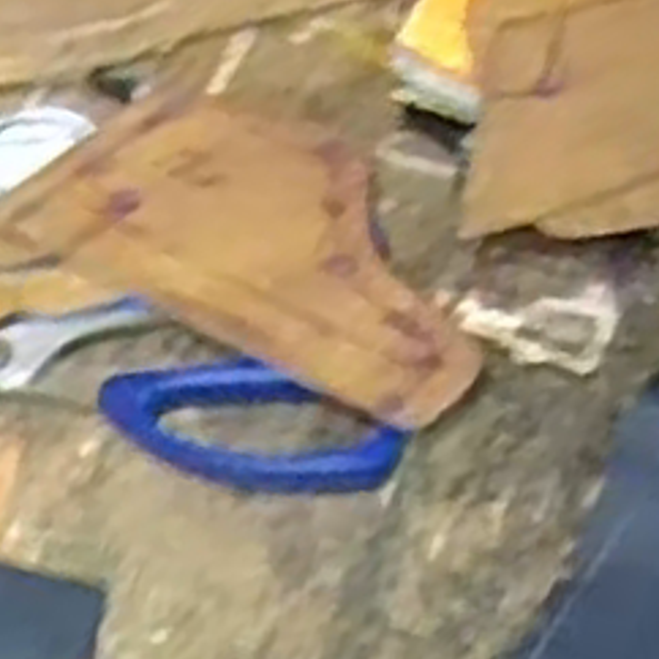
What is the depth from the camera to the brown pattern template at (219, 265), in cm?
49.5
